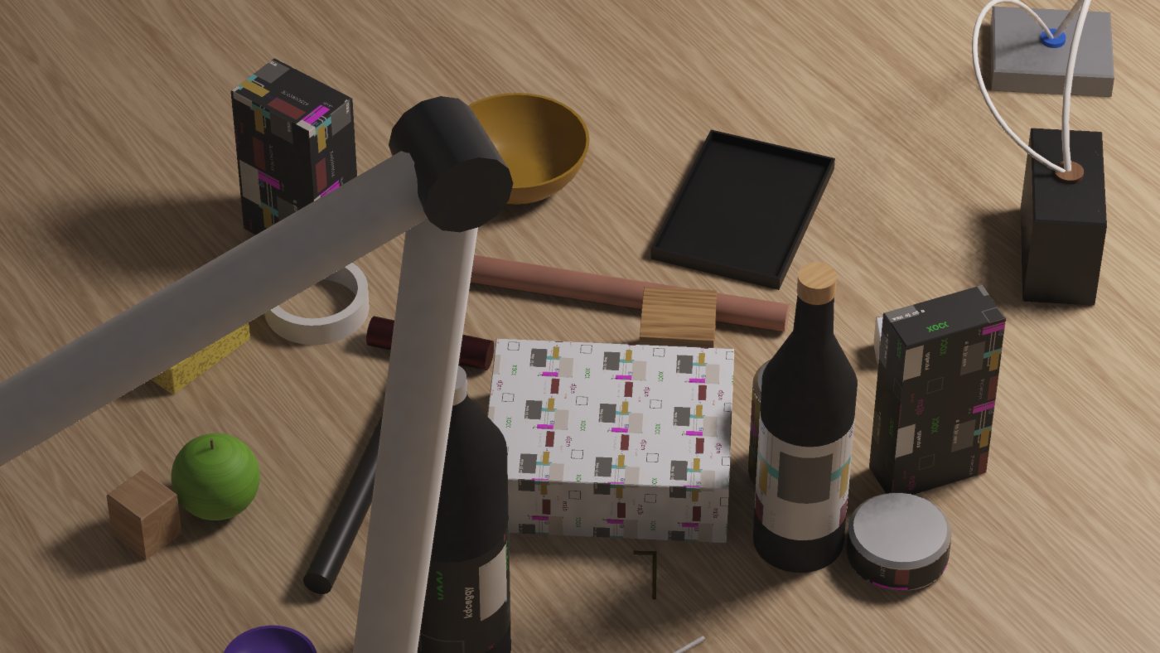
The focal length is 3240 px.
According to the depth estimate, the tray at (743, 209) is 9.8 ft from the camera.
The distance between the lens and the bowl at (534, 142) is 10.0 ft.
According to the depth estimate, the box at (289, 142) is 9.4 ft from the camera.
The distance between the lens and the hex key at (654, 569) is 8.8 ft.
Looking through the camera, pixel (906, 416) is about 8.8 ft away.
